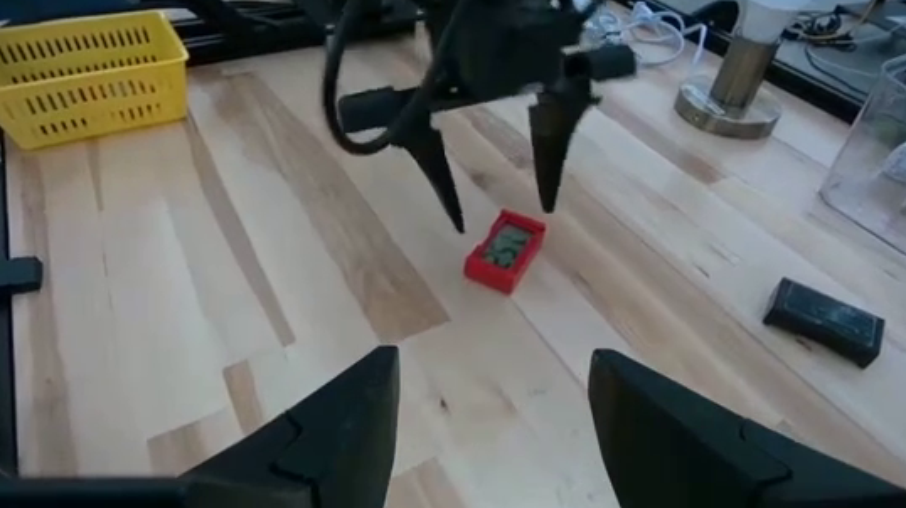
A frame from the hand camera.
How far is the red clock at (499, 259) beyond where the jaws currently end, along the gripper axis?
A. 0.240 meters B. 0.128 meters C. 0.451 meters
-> A
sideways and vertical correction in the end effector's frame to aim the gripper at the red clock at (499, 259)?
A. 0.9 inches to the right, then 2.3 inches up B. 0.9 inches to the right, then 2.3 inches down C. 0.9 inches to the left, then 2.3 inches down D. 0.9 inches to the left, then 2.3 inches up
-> B
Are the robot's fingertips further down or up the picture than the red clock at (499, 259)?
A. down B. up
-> A
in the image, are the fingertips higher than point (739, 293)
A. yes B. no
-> B
